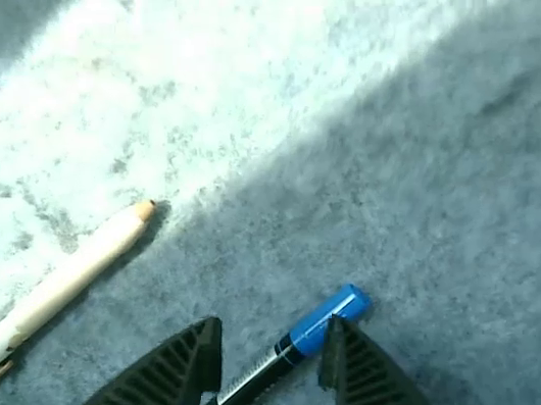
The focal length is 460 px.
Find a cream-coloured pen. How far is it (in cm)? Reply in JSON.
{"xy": [49, 298], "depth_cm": 16.0}
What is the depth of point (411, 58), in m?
0.13
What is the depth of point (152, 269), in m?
0.16
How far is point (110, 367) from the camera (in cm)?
17.0
